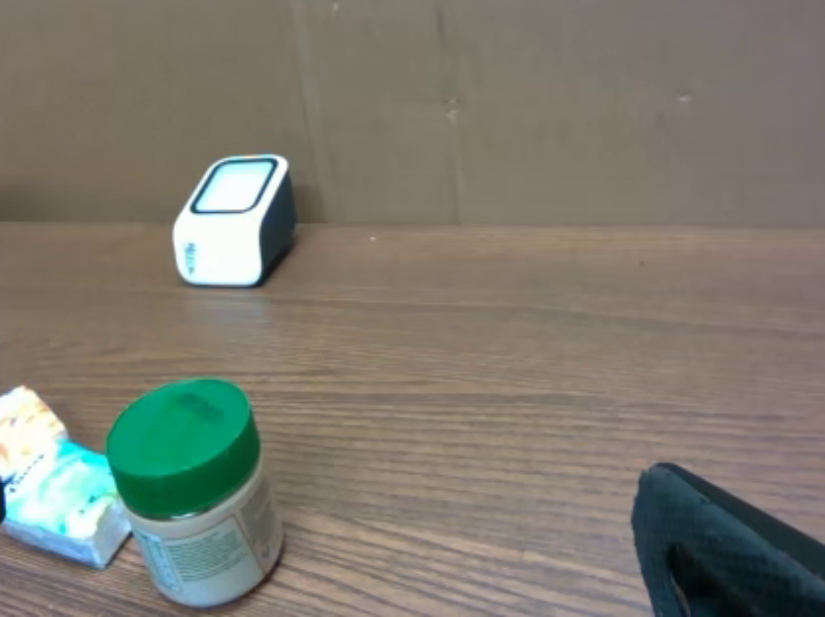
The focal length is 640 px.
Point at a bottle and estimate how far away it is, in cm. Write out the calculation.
Position in the image: (183, 441)
Edge pixels: (129, 516), (264, 470)
Size in the image = sqrt((264 - 129)^2 + (516 - 470)^2) = 143 px
True size: about 5.9 cm
Distance from the camera = focal length * true size / size in the image = 640 * 5.9 / 143 = 26.4 cm
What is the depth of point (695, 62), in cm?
50.6
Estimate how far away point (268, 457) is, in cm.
38.0
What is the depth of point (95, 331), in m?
0.559
